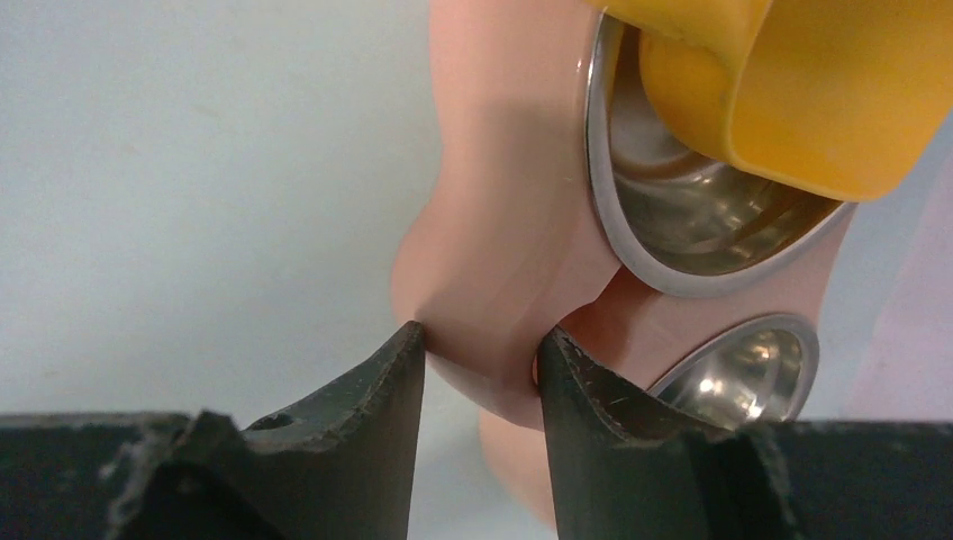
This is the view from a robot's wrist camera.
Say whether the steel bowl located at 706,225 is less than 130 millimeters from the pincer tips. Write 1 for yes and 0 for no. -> 1
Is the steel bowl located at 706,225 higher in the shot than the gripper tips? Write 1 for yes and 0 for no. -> 1
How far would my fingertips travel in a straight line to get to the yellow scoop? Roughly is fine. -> 114 millimeters
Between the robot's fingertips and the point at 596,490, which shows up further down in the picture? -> the point at 596,490
